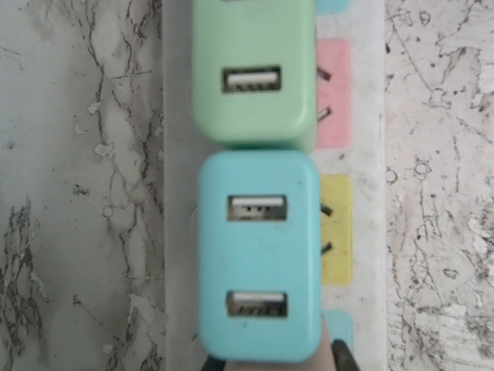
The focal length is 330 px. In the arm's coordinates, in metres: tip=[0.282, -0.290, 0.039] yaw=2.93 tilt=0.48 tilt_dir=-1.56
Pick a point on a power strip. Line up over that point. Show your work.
Power strip: pixel (347, 156)
Spot straight below the gripper: (274, 356)
Error right in the image ≈ 0.021 m
Error up in the image ≈ 0.054 m
Image right, in the arm's axes = (cos(yaw), sin(yaw)) = (cos(2.93), sin(2.93)) = (-0.978, 0.210)
Image up, in the arm's axes = (-sin(yaw), cos(yaw)) = (-0.210, -0.978)
Move = error right * image right + error up * image up = 0.021 * (-0.978, 0.210) + 0.054 * (-0.210, -0.978) = (-0.032, -0.048) m
New position = tip + move = (0.282, -0.290) + (-0.032, -0.048) = (0.250, -0.338) m
Distance to move = sqrt((-0.032)^2 + (-0.048)^2) = 0.058 m
Lined up to begin with (within 0.02 m)? 0.058 >= 0.02, so no
